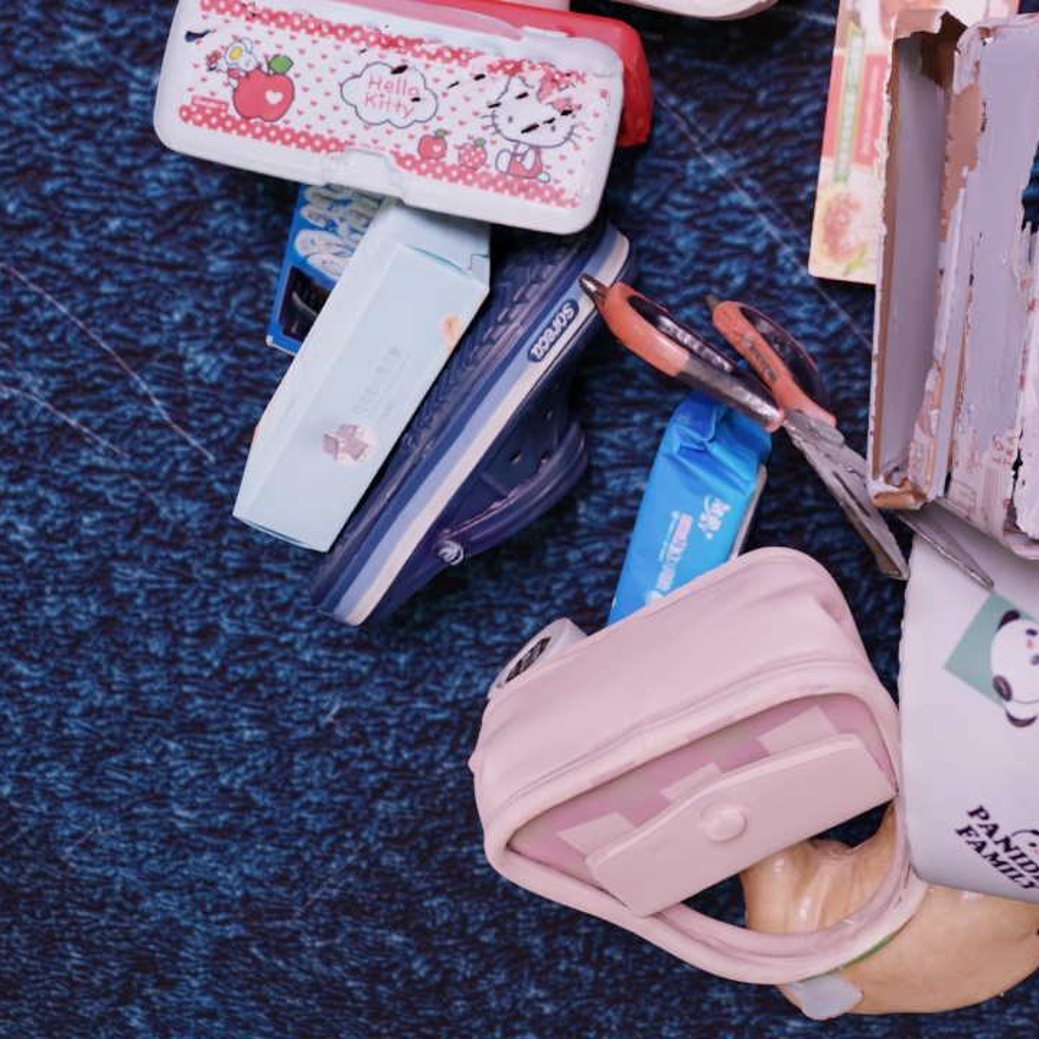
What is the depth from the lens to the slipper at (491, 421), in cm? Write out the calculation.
Opposite edges: (600, 217), (362, 624)
Actual size across the line of sight ~ 23.3 cm
Size in the image = sqrt((600 - 362)**2 + (624 - 217)**2) = 471 px
Focal length ~ 1320 px
Distance = focal length * actual size / size in the image = 1320 * 23.3 / 471 = 65.3 cm
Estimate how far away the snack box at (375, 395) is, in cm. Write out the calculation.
Opposite edges: (451, 216), (272, 535)
Actual size across the line of sight ~ 17.4 cm
Size in the image = sqrt((451 - 272)**2 + (535 - 216)**2) = 366 px
Distance = focal length * actual size / size in the image = 1320 * 17.4 / 366 = 62.8 cm
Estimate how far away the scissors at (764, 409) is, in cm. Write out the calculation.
Opposite edges: (580, 279), (990, 583)
Actual size across the line of sight ~ 21.8 cm
Size in the image = sqrt((990 - 580)**2 + (583 - 279)**2) = 510 px
Distance = focal length * actual size / size in the image = 1320 * 21.8 / 510 = 56.4 cm
